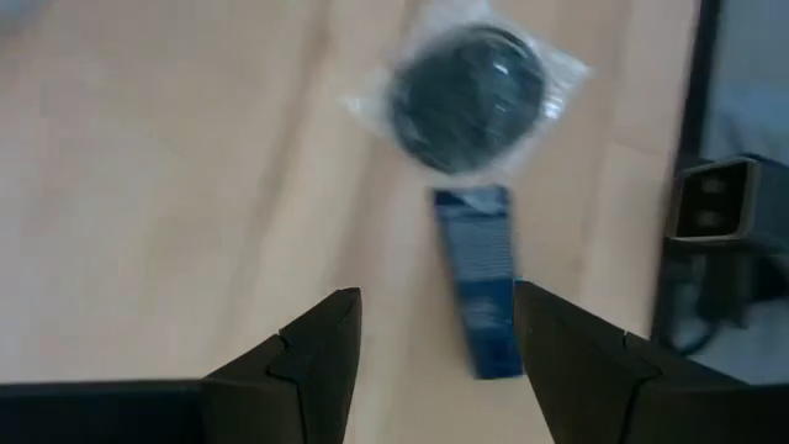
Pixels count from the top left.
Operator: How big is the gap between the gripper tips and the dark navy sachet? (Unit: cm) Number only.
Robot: 9.9
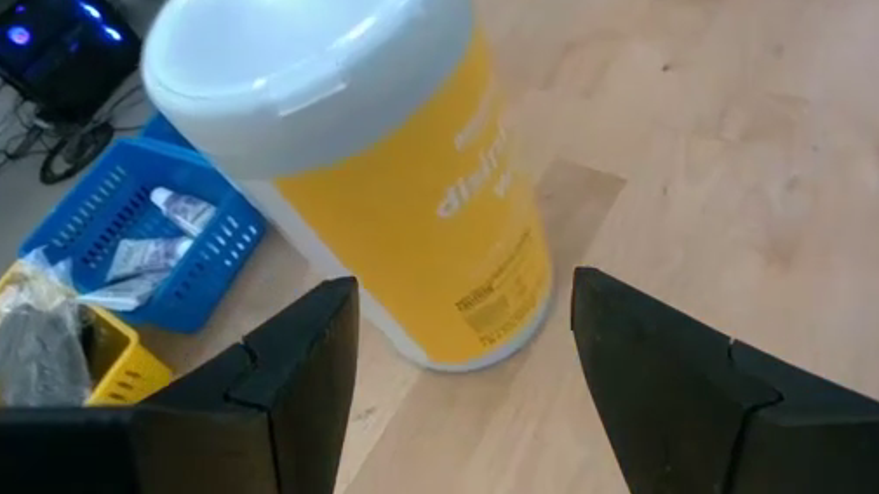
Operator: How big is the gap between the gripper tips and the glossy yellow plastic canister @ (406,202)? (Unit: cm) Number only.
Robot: 7.8
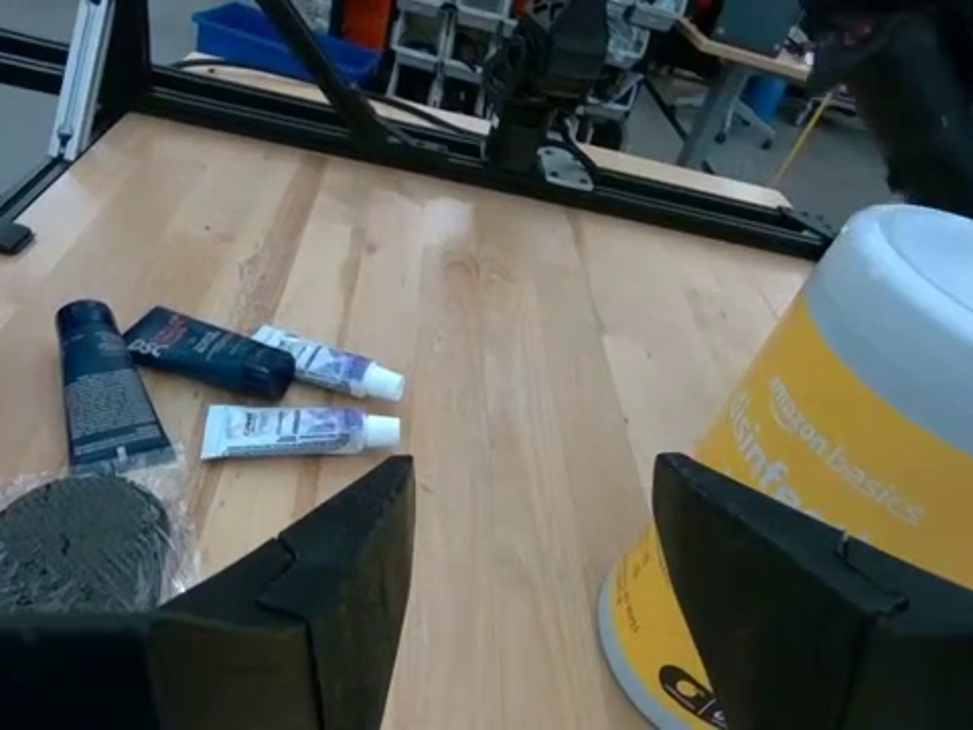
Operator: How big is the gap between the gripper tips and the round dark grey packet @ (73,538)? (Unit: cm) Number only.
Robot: 25.0
